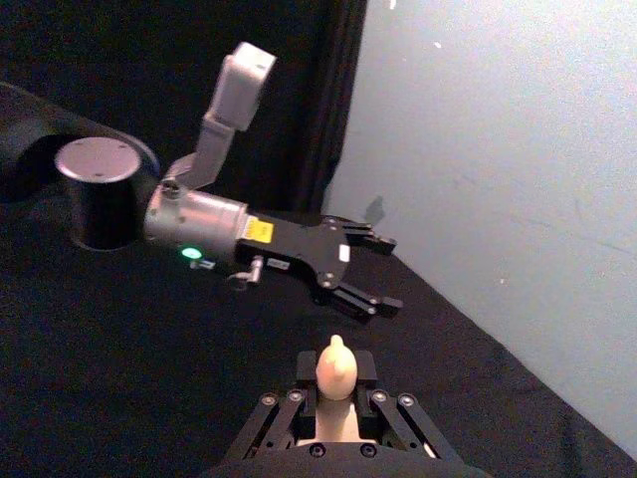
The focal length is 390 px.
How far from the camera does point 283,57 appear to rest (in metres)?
0.886

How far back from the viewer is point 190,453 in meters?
0.279

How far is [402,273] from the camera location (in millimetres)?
672

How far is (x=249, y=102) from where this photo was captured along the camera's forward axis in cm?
24.0

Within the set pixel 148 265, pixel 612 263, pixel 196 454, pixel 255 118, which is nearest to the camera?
pixel 196 454

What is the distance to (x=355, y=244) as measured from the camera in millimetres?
387

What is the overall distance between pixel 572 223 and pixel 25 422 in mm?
550

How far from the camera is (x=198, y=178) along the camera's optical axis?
29.4 centimetres

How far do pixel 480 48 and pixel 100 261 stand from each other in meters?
0.609

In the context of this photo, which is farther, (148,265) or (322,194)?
(322,194)

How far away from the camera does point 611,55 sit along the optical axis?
41.8 cm

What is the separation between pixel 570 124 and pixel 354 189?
0.489 meters

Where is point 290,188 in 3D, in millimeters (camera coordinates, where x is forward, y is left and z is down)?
(1000, 67, -129)

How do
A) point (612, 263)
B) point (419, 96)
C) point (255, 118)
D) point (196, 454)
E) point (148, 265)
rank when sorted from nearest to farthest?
1. point (196, 454)
2. point (612, 263)
3. point (148, 265)
4. point (419, 96)
5. point (255, 118)

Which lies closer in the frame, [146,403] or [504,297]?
[146,403]

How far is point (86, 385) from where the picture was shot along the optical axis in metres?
0.311

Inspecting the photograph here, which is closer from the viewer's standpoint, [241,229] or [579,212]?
[241,229]

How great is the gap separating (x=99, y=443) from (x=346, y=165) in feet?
2.521

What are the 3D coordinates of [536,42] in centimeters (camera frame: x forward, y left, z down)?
(49.7, -28.2, -25.3)

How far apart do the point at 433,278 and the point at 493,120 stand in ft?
0.853

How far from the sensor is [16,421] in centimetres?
27.1

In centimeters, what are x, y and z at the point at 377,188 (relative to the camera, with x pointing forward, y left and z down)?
(81.5, -12.7, -10.5)

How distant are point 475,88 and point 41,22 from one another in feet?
2.586
